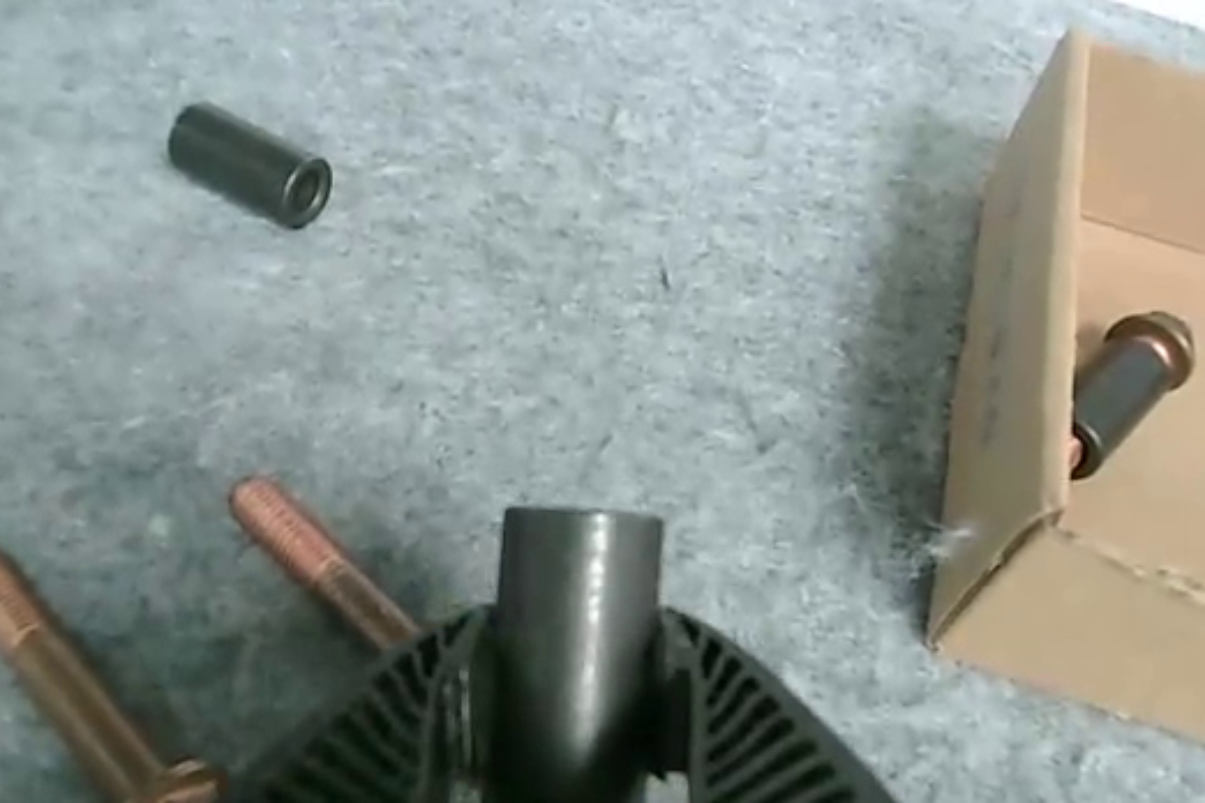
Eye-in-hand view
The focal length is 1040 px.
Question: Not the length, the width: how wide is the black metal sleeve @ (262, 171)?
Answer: approx. 1.7 centimetres

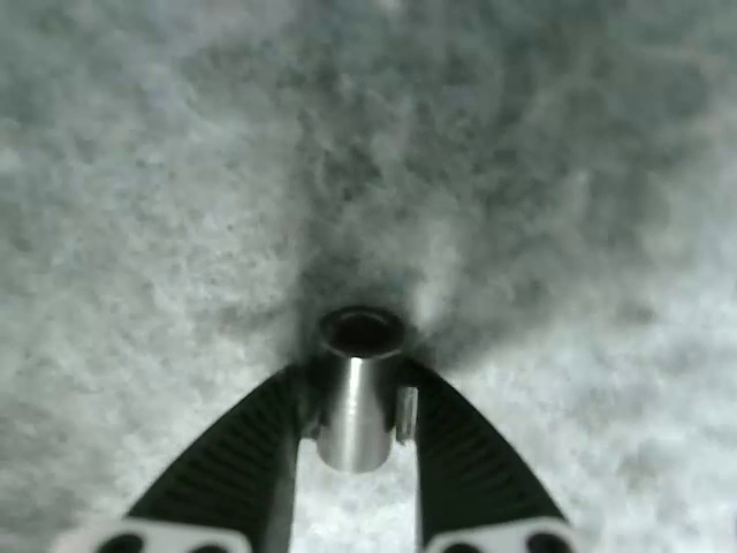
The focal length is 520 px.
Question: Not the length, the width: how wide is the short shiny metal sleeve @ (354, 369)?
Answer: approx. 1.9 centimetres

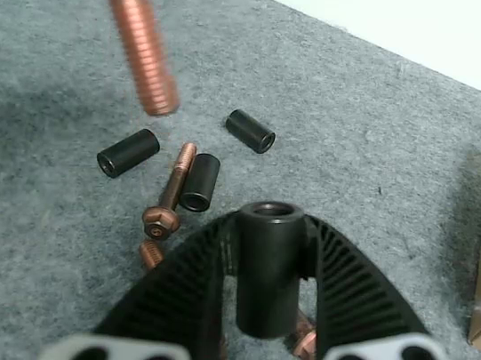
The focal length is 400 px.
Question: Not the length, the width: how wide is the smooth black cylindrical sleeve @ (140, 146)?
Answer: approx. 1.7 centimetres

